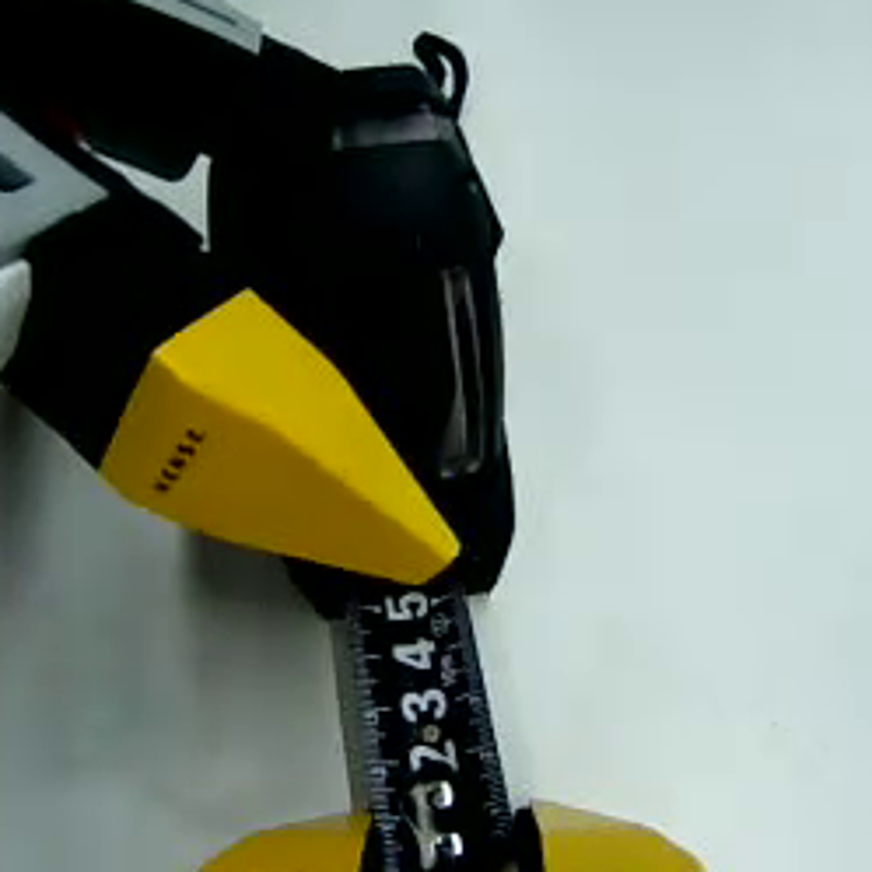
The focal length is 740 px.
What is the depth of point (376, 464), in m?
0.10
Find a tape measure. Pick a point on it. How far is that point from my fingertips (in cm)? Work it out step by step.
Where the fingertips would meet: pixel (451, 802), depth ≈ 12.5 cm
Tape measure: pixel (411, 674), depth ≈ 12.4 cm
Ahead = object depth - fingertip depth = 12.4 - 12.5 = -0.1 cm
Right of the fingertips ≈ -0.7 cm
Down from the fingertips ≈ -2.6 cm
Distance = √(ahead² + right² + down²) = √((-0.1)² + (-0.7)² + (-2.6)²) = 2.7 cm
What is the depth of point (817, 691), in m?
0.13
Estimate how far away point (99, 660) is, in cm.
14.5
